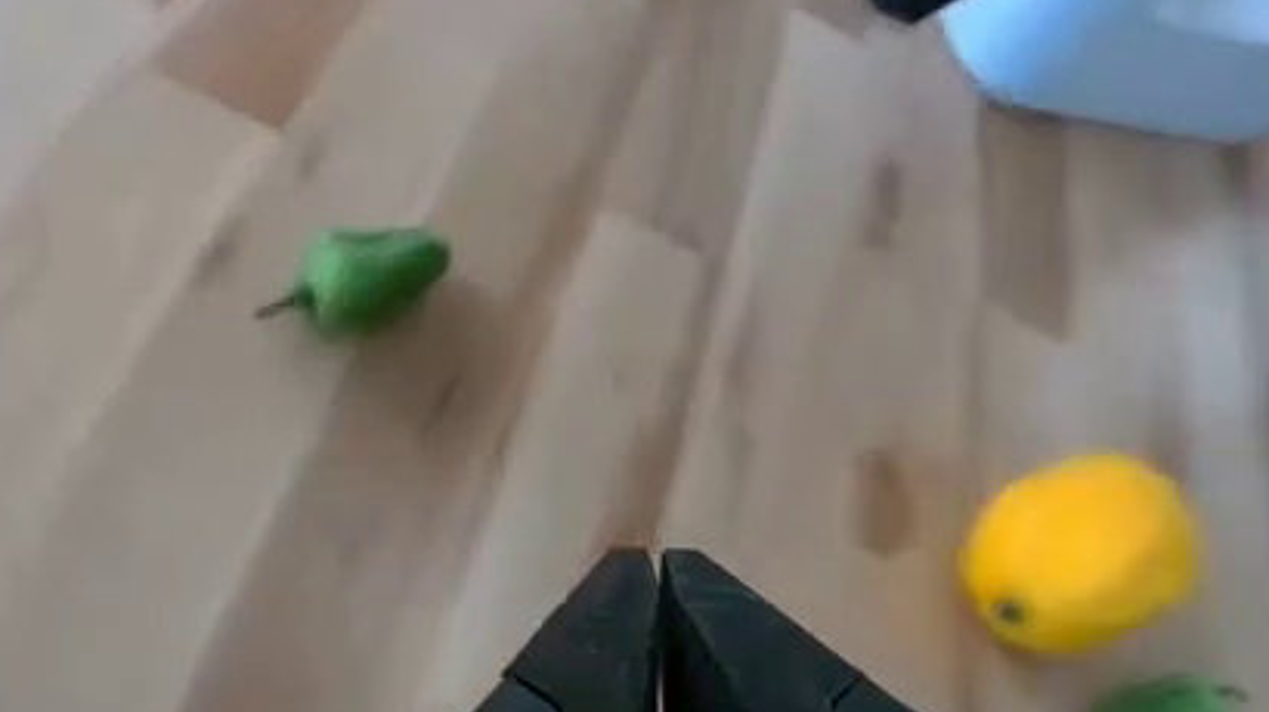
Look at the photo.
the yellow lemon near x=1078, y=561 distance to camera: 249 mm.
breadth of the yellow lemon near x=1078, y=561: 60 mm.
